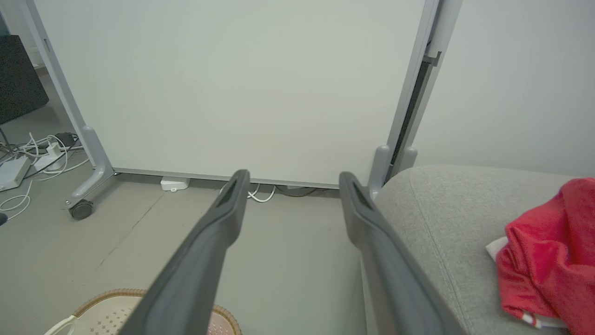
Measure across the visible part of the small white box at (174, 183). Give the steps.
Actual span ≈ 9.8 cm
Edge pixels: (161, 183), (188, 185)
Span in the image = √((188 − 161)² + (185 − 183)²) = 27 px
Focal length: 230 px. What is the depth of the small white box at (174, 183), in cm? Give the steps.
Depth = focal length × actual span / span in the image = 230 × 9.8 / 27 = 83.5 cm
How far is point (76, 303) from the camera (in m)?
0.505
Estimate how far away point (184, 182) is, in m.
0.847
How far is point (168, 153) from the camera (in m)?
0.765
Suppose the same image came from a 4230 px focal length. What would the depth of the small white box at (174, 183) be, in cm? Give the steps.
Depth = focal length × actual span / span in the image = 4230 × 9.8 / 27 = 1535.3 cm
